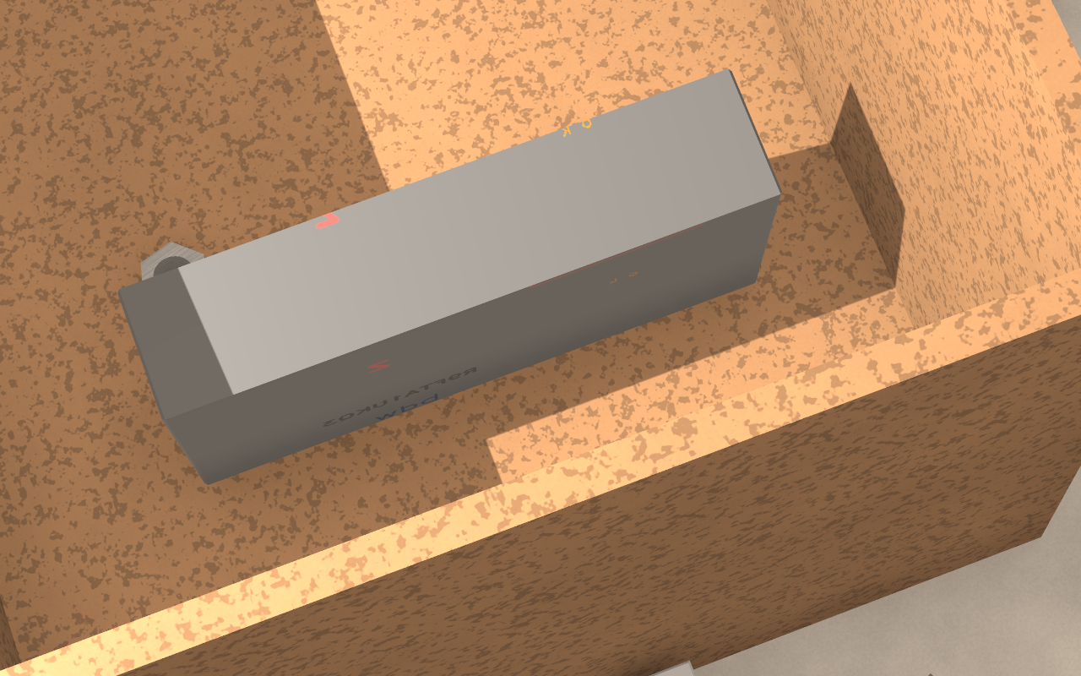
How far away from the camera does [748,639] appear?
758mm

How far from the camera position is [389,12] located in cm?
83.8

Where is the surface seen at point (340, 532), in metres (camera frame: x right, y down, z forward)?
(-0.059, 0.057, 0.784)

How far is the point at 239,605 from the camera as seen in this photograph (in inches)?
21.84

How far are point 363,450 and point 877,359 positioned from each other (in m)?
0.258

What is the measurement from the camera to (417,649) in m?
0.625

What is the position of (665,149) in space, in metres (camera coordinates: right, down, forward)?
(0.034, -0.051, 0.719)

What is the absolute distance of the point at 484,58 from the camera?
2.728 ft

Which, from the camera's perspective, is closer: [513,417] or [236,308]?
[236,308]

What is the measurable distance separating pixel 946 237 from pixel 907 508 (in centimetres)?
8.3

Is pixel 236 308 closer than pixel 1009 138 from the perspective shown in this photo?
No

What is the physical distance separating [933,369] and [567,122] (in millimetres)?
278

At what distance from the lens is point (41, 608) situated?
0.779 metres

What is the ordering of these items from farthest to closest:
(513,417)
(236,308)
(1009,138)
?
(513,417) → (236,308) → (1009,138)

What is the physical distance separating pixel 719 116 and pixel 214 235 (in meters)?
0.178

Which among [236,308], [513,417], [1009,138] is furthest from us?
[513,417]

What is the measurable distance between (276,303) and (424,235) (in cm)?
4.3

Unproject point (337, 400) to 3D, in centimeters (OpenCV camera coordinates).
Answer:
(-5.7, 1.8, 75.1)

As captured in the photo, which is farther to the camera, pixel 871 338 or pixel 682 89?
pixel 871 338

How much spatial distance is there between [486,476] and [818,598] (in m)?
0.109

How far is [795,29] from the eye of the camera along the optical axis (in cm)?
80.8

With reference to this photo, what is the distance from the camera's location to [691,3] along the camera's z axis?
32.88 inches

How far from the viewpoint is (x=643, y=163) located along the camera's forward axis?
71.8 cm
